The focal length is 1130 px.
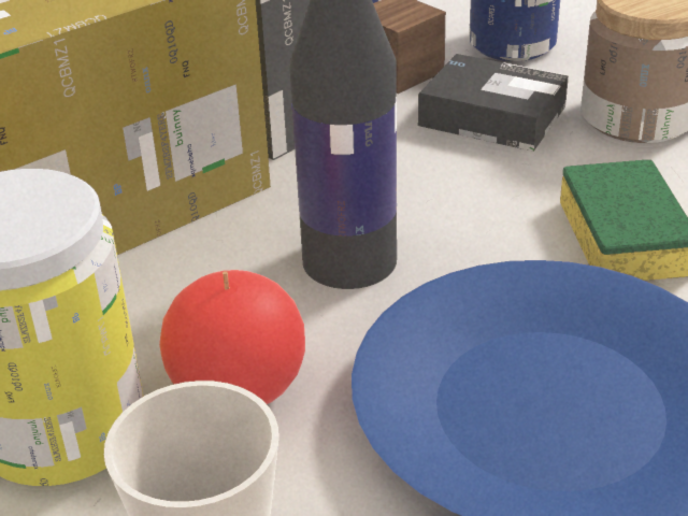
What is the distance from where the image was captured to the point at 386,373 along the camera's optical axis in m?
0.605

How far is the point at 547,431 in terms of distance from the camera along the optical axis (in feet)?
1.913

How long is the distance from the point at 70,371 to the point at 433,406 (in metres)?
0.192

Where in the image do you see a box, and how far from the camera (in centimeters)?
(492, 101), 81.8 centimeters

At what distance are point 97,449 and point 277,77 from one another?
12.70 inches

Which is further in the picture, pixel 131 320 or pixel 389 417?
pixel 131 320

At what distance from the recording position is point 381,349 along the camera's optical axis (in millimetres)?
617

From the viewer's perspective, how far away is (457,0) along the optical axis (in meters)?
1.031

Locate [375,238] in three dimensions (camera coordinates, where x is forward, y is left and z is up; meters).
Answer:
(0.674, -0.019, 0.012)

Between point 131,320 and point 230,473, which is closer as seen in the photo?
point 230,473

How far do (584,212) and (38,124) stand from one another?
33.2 cm

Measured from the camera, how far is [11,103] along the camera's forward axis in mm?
628

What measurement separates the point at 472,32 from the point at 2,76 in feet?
1.450

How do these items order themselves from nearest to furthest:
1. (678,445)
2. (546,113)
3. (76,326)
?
(76,326) → (678,445) → (546,113)

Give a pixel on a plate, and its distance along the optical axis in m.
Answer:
(531, 391), 0.607 m

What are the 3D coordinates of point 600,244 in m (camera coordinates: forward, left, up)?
(0.672, -0.153, 0.008)

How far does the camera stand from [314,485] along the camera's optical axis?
1.850 feet

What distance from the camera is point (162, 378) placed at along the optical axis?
63.1 cm

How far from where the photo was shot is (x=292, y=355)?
0.581 m

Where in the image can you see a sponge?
(627, 218)
